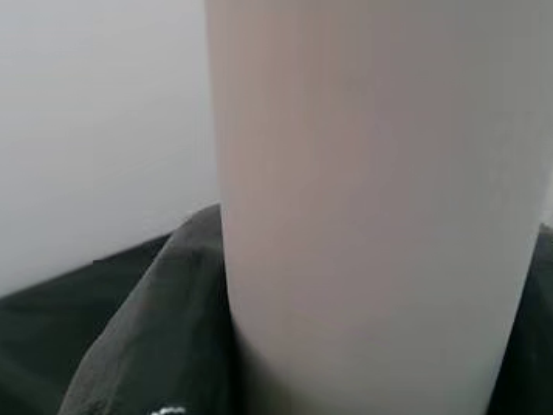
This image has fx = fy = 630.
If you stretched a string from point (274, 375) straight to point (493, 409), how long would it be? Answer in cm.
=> Approximately 2.6 cm.
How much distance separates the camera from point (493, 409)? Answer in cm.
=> It's about 7.1 cm away.
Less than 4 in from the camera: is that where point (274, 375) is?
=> yes
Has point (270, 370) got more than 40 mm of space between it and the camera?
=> yes
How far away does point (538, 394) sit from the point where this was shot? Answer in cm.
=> I'd say 6.0 cm.
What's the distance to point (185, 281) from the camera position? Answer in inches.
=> Its depth is about 2.6 in.
